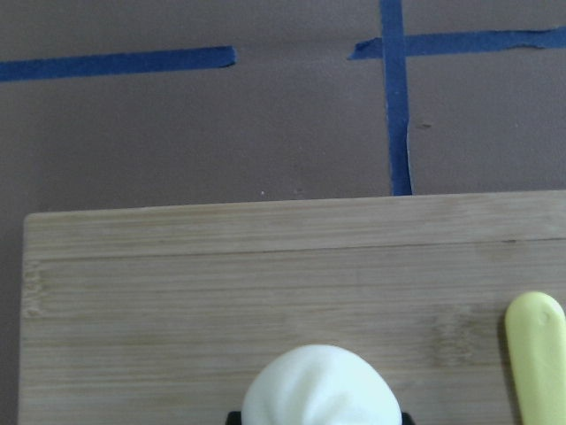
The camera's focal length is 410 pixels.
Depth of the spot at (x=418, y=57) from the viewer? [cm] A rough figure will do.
18 cm.
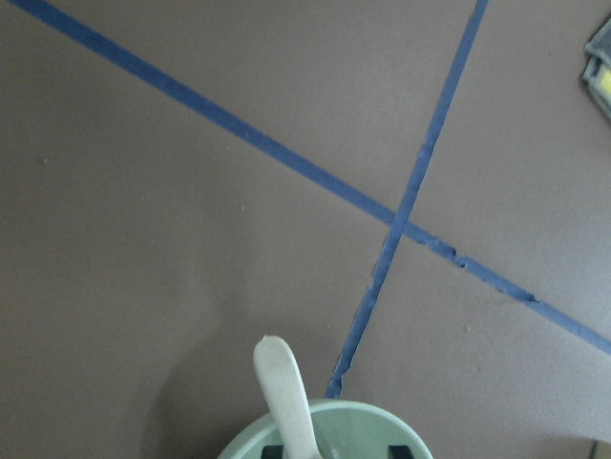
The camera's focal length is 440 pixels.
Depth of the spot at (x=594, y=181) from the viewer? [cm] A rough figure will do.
36 cm.
